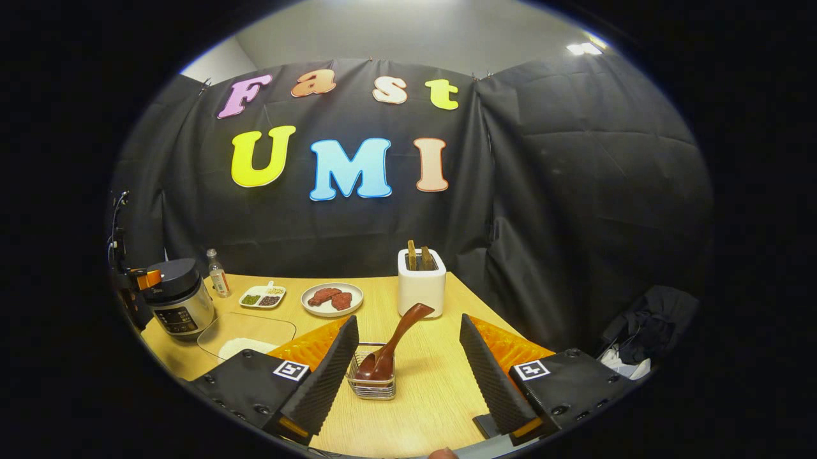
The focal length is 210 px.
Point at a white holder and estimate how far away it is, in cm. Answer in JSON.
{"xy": [421, 284], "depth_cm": 48.9}
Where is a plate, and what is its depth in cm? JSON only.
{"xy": [324, 310], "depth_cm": 53.7}
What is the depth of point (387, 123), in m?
0.84
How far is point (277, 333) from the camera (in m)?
0.39
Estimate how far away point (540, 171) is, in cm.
77.6
